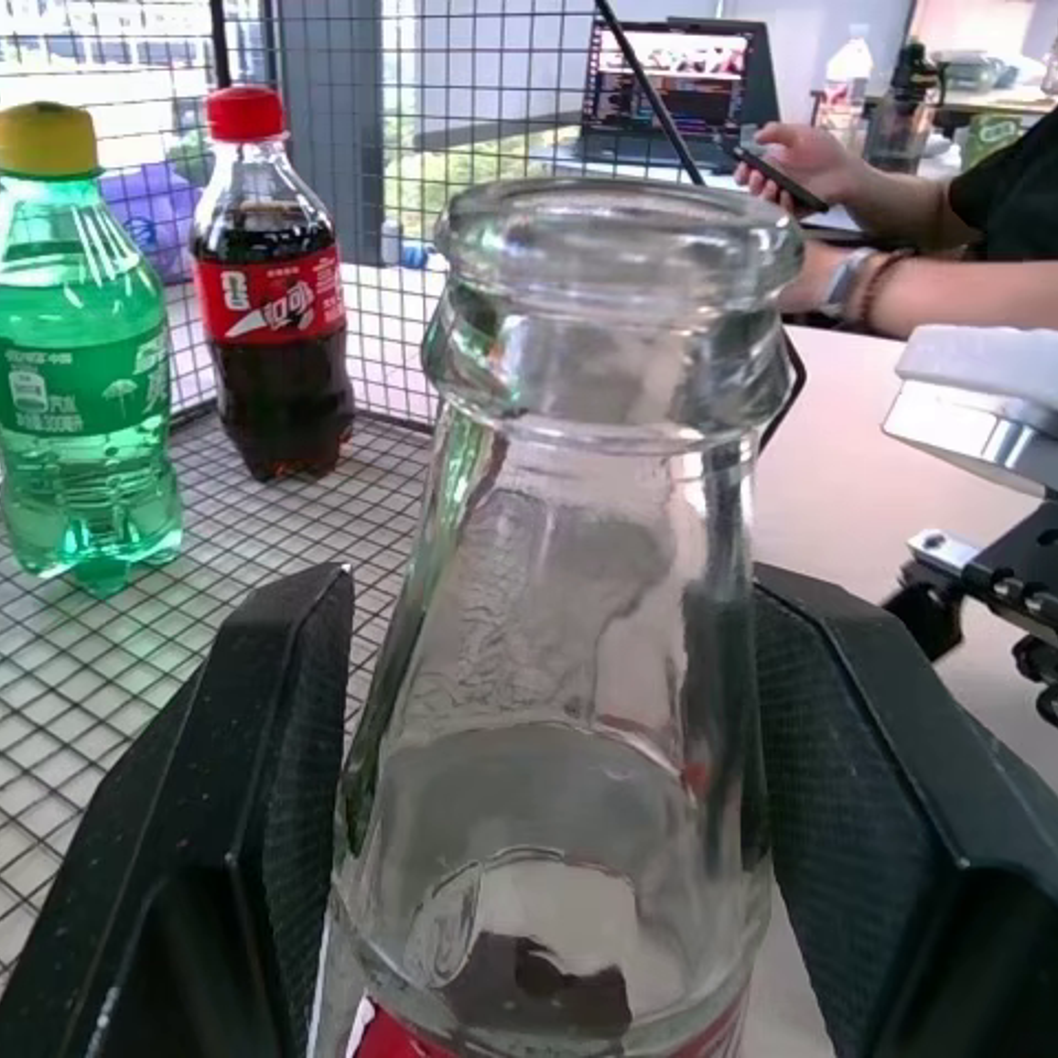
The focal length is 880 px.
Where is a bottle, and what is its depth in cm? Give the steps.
Pixel: (58, 296)
Opposite edges: (22, 105), (119, 589)
Size in the image = √((119 - 22)² + (589 - 105)²) = 494 px
Real size ≈ 15.8 cm
Depth = focal length × real size / size in the image = 880 × 15.8 / 494 = 28.1 cm
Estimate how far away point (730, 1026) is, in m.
0.088
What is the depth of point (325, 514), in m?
0.362
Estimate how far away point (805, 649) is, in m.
0.079
